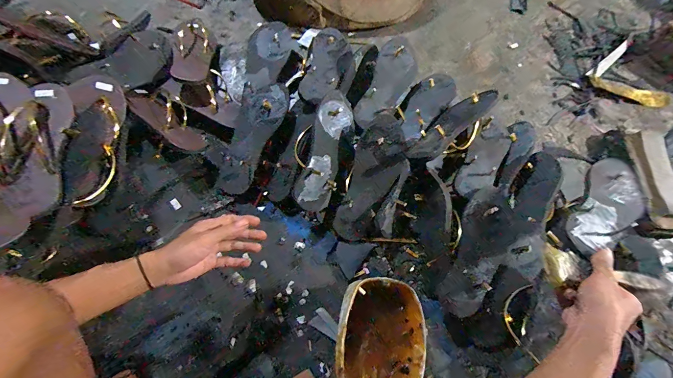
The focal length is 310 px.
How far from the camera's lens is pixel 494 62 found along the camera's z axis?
2.626 ft

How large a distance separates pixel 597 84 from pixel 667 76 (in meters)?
0.183

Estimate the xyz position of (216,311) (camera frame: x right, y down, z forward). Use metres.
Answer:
(-0.215, 0.220, 0.549)

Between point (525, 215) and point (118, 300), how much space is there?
0.674 metres

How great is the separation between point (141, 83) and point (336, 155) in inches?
17.35

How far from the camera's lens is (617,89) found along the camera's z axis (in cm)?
79.1

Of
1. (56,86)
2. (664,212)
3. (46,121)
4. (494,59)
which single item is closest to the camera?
(46,121)

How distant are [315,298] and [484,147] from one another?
44.9 centimetres

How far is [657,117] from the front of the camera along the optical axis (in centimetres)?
76.6

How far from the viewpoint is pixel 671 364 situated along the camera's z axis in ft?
1.917

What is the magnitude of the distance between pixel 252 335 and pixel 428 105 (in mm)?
574

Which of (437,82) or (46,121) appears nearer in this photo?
(46,121)

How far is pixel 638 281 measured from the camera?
402 mm

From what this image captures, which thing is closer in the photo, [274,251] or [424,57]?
[274,251]

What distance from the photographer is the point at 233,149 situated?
0.656 m

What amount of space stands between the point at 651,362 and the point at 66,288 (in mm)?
970

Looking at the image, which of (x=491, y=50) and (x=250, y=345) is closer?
(x=250, y=345)

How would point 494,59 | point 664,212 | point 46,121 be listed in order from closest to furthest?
point 46,121 < point 664,212 < point 494,59

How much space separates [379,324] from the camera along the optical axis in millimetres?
527

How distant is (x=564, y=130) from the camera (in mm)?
752

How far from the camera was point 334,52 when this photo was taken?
27.93 inches

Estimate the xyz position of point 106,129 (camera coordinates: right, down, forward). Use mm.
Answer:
(-405, -104, 539)

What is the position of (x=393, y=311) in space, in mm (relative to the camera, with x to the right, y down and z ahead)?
(99, 212, 529)
